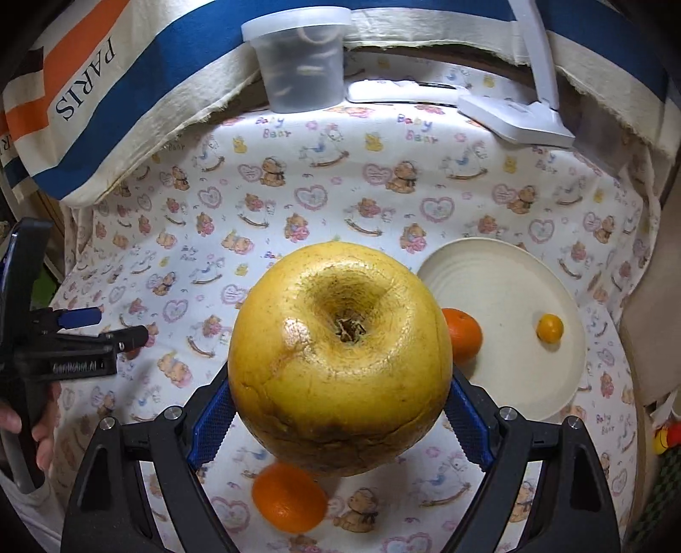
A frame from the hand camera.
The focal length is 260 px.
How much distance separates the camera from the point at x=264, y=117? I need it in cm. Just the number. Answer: 20.6
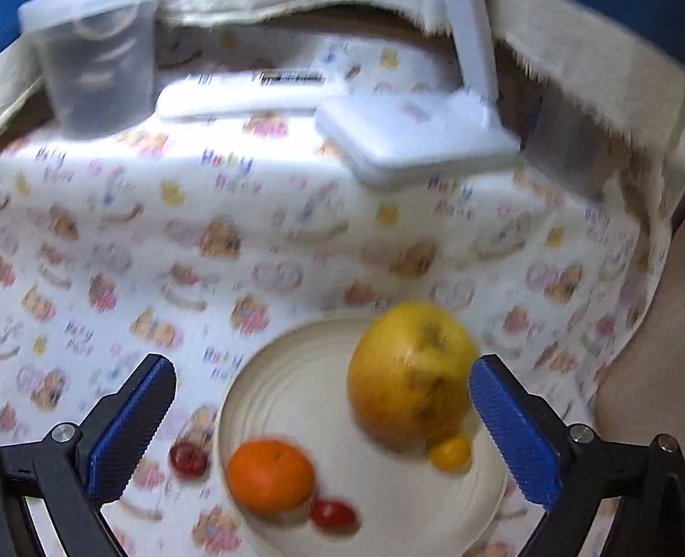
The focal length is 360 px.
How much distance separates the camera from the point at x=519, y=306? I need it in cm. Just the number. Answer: 25.8
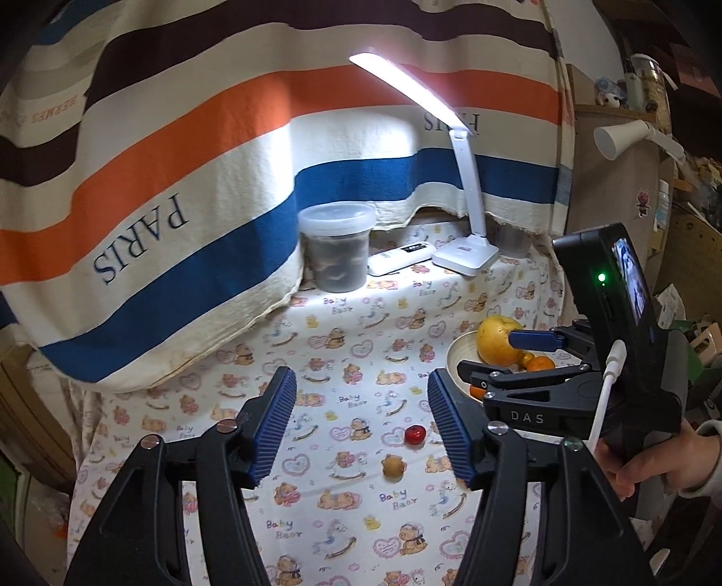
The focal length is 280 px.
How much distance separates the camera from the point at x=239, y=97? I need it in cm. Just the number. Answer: 19.5
